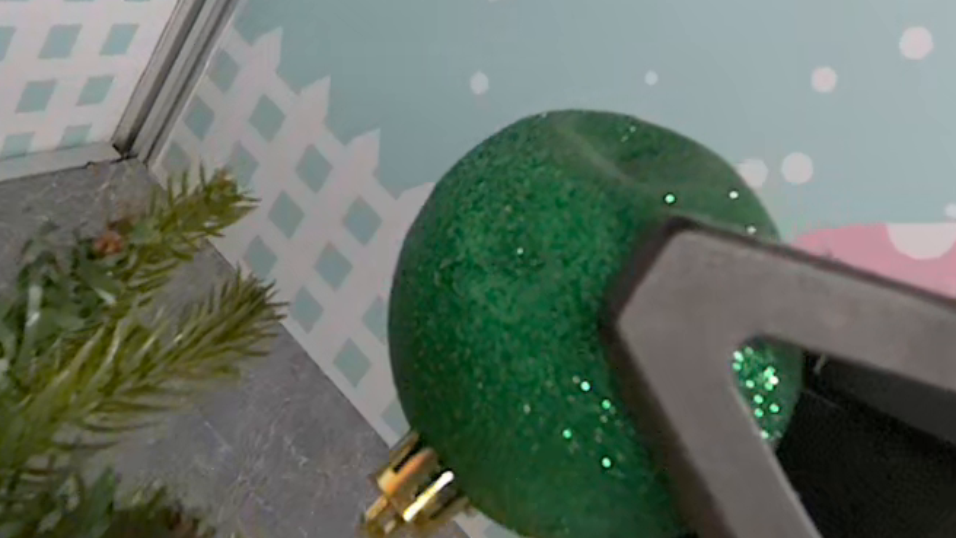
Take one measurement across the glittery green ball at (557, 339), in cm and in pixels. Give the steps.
True size ≈ 5.5 cm
Edge pixels: (500, 522), (627, 117)
Apparent size = √((627 - 500)² + (522 - 117)²) = 424 px
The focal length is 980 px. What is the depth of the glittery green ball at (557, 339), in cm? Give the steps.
Distance from the camera = focal length × true size / apparent size = 980 × 5.5 / 424 = 12.7 cm
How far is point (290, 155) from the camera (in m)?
0.831
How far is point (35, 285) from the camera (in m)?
0.139
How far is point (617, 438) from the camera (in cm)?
11.9
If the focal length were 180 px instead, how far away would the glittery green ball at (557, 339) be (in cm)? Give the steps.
Distance from the camera = focal length × true size / apparent size = 180 × 5.5 / 424 = 2.3 cm
